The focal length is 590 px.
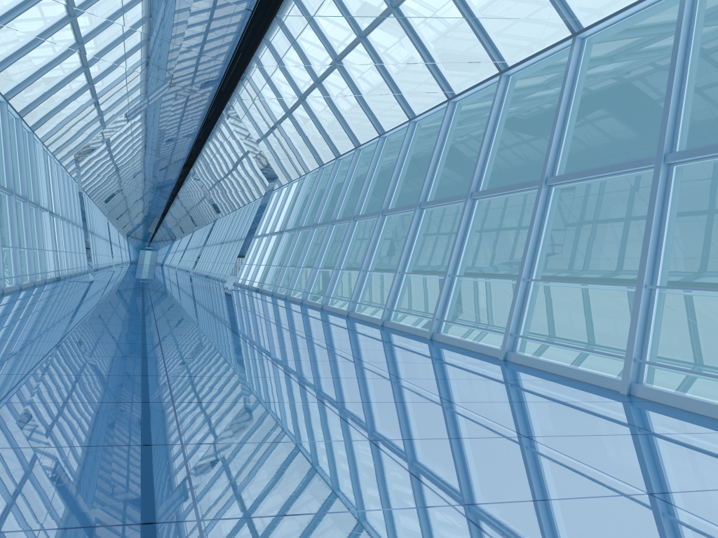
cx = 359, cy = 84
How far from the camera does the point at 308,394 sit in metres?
4.38

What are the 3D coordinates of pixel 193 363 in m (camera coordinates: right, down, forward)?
(-1.49, 2.53, 5.37)

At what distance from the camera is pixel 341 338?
830cm

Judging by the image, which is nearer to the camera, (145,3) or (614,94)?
(145,3)

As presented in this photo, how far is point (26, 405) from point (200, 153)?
1195 cm

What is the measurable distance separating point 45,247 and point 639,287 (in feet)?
100

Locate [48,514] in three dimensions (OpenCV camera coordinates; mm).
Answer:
(-1093, 1513, 2086)

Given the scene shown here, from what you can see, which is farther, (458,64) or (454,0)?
(458,64)

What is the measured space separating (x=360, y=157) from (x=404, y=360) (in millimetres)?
29791

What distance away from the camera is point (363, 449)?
311 cm

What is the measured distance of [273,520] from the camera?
2159 mm

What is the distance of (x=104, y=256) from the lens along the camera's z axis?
3766cm

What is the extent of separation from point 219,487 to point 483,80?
9.30m

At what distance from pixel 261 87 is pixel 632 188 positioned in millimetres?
44177

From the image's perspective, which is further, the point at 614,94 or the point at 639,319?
the point at 614,94

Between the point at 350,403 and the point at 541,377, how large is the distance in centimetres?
269

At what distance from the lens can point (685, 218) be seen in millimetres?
47268

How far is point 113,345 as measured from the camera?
6.15 metres

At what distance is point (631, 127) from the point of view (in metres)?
48.4

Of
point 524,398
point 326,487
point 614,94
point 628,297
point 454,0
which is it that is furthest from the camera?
point 614,94

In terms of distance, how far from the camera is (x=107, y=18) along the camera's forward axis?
25.9ft

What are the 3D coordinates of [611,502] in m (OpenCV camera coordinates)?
(1.09, 1.82, 2.58)

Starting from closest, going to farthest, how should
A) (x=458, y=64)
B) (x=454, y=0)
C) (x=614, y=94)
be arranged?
(x=454, y=0)
(x=458, y=64)
(x=614, y=94)
